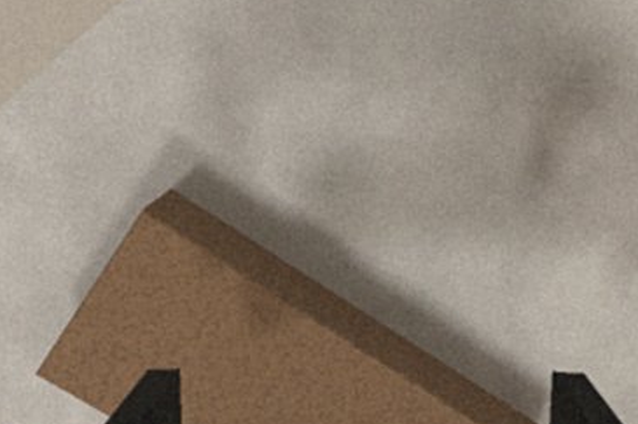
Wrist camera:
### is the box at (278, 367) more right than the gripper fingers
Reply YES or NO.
NO

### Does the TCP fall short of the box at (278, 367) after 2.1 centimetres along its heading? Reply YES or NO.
YES

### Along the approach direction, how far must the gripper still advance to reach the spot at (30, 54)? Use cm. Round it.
7 centimetres

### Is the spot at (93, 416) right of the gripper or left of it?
Left

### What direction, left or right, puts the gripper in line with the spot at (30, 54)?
Left

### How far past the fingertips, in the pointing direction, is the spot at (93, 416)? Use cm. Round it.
7 centimetres

